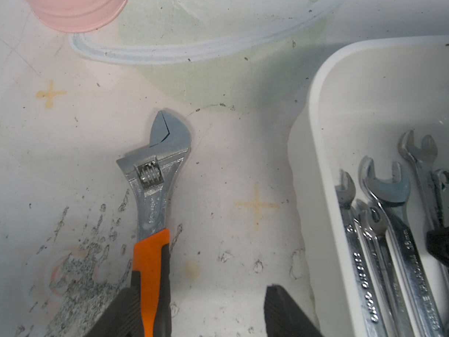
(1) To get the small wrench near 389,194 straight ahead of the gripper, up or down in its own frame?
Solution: down
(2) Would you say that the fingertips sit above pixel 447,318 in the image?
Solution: yes
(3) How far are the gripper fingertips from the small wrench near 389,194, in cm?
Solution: about 17.2 cm
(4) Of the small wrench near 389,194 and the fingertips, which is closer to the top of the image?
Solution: the small wrench near 389,194
